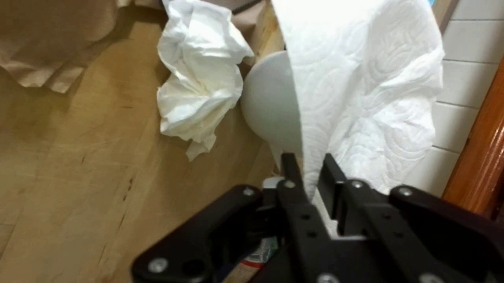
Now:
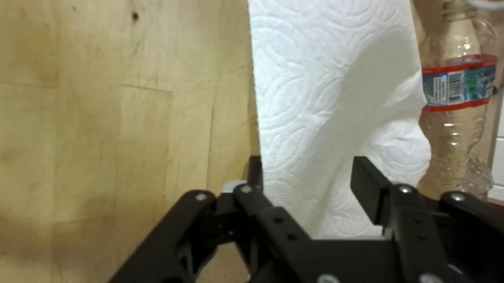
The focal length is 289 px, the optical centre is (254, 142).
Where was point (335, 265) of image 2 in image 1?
on the gripper
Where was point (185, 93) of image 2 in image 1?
out of view
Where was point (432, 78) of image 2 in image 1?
hidden
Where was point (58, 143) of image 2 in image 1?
out of view
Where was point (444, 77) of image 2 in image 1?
hidden
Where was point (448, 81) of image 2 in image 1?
hidden
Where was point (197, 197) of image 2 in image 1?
on the gripper
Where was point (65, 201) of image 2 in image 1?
out of view
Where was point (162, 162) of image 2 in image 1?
out of view
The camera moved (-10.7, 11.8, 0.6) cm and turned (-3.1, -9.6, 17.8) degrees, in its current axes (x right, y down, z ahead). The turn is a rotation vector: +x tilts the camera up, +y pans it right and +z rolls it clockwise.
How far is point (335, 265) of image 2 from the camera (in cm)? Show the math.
Match in image 1: it moves with the camera, so can't triangulate
Depth ≈ 7.5 cm
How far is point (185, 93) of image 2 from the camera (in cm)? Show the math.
Match in image 1: out of view, so can't triangulate
Depth ≈ 14.6 cm
